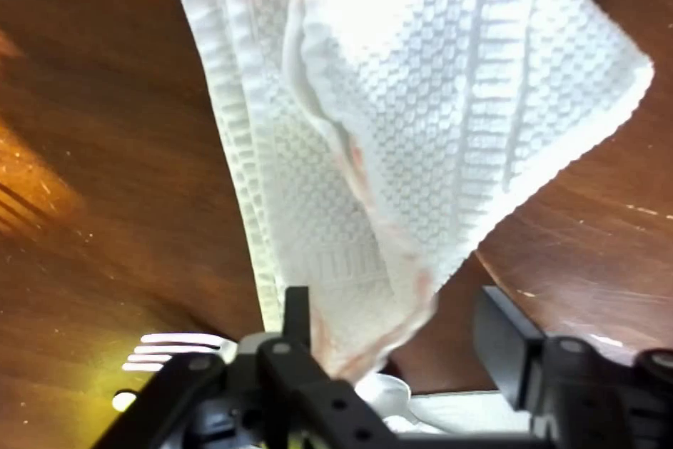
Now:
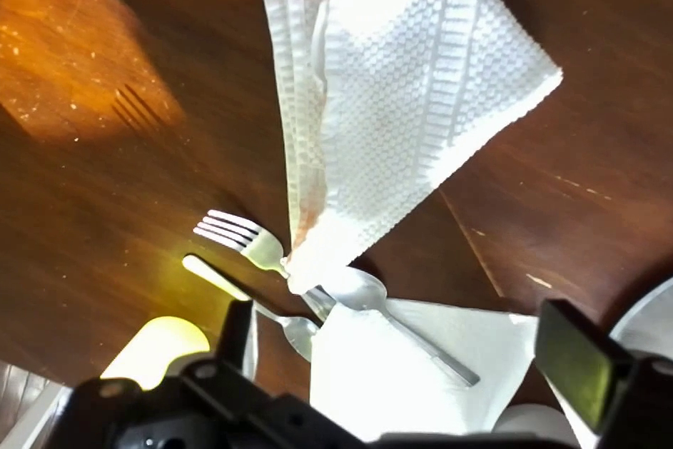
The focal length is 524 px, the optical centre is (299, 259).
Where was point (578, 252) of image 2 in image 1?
[654, 297]
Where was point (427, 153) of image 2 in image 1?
[470, 208]
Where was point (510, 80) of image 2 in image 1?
[590, 83]
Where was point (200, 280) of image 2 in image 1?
hidden
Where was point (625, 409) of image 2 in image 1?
on the gripper
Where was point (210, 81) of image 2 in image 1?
[112, 143]
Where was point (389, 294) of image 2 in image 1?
[413, 392]
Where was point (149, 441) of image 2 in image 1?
on the gripper
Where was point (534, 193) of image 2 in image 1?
[598, 233]
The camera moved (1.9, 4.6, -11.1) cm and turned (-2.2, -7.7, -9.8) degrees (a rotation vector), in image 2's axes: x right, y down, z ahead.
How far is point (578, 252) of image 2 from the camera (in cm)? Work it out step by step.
Same point in image 1: (654, 297)
Lens distortion: small
Without the rotation = (654, 297) rotated by (2.2, 7.7, 9.8) degrees = (754, 352)
Parallax in x = 754 − 578 = 176 px
Pixels from centre = 754 − 299 = 455 px
Depth = (focal length × move right − pixels from centre × move ahead) / parallax = (524 × 1.9 − 455 × (-11.1)) / 176 = (995.6 − (-5050.5)) / 176 = 6046.1 / 176 = 34.4 cm
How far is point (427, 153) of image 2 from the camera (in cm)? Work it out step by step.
Same point in image 1: (470, 208)
Lens distortion: small
Without the rotation = (470, 208) rotated by (2.2, 7.7, 9.8) degrees = (561, 222)
Parallax in x = 561 − 427 = 134 px
Pixels from centre = 561 − 299 = 262 px
Depth = (focal length × move right − pixels from centre × move ahead) / parallax = (524 × 1.9 − 262 × (-11.1)) / 134 = (995.6 − (-2908.2)) / 134 = 3903.8 / 134 = 29.1 cm
